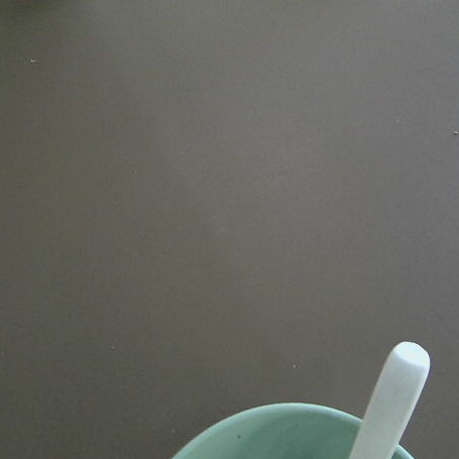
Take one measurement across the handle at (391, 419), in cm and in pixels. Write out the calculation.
Actual size ≈ 1.7 cm
Edge pixels: (366, 409), (407, 425)
Size in the image = √((407 − 366)² + (425 − 409)²) = 44 px
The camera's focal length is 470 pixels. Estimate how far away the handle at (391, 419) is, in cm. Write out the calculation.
Depth = focal length × actual size / size in the image = 470 × 1.7 / 44 = 18.2 cm
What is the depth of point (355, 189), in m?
0.320
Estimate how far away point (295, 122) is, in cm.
35.3
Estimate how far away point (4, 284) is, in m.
0.302
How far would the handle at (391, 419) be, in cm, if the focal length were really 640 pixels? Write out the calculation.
Depth = focal length × actual size / size in the image = 640 × 1.7 / 44 = 24.7 cm
